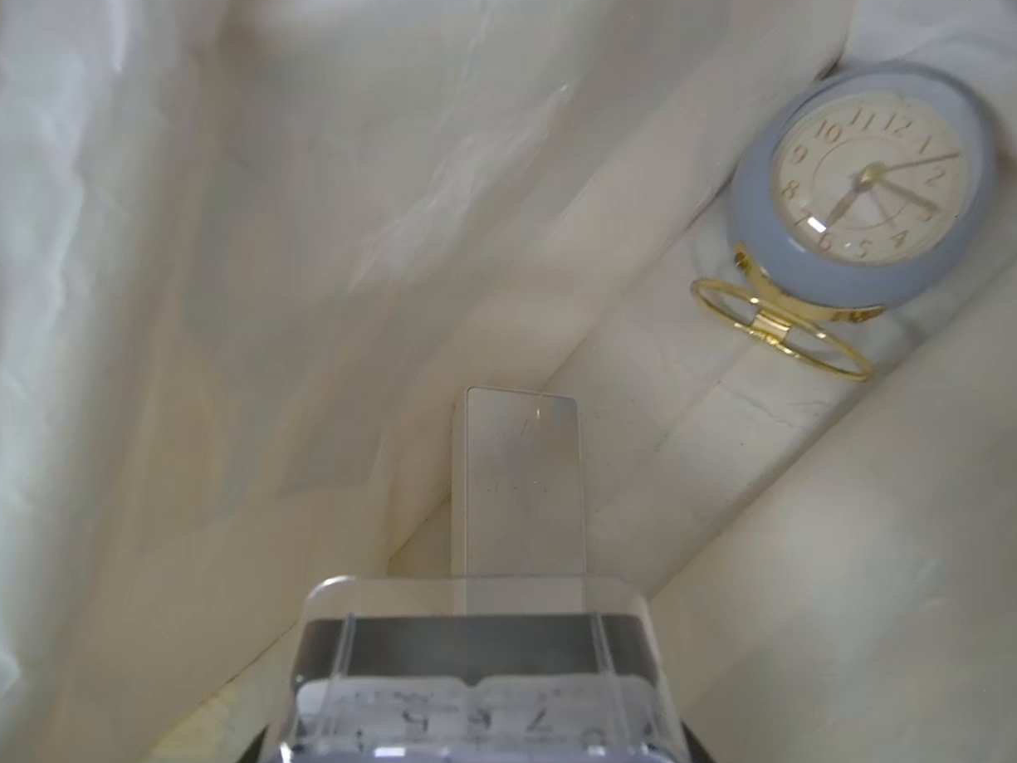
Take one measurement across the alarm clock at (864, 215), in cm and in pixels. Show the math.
Real size ≈ 8.5 cm
Edge pixels: (756, 141), (947, 273)
Apparent size = √((947 − 756)² + (273 − 141)²) = 232 px
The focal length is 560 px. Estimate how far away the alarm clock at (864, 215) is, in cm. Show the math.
Depth = focal length × real size / apparent size = 560 × 8.5 / 232 = 20.5 cm
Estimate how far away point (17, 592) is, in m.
0.086
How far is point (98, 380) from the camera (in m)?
0.091
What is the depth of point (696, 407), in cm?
27.0
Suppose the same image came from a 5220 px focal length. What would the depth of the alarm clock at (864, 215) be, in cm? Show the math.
Depth = focal length × real size / apparent size = 5220 × 8.5 / 232 = 191.2 cm
